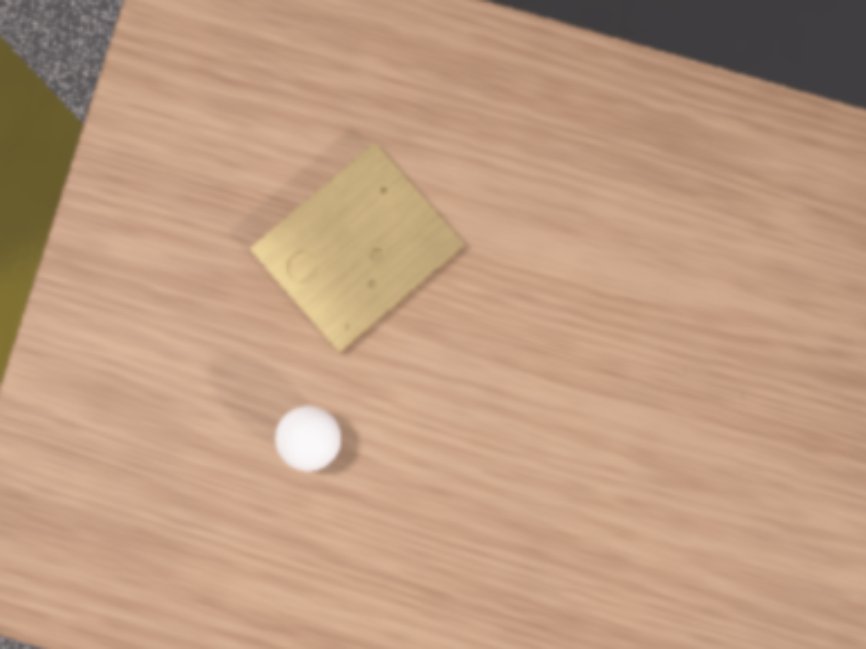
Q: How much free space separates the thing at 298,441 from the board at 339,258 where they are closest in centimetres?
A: 4.1 cm
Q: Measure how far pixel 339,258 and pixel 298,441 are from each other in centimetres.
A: 13.1 cm
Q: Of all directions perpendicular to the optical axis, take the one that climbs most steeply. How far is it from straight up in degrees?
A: 82°
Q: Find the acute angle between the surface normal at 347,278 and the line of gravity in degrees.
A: 0°
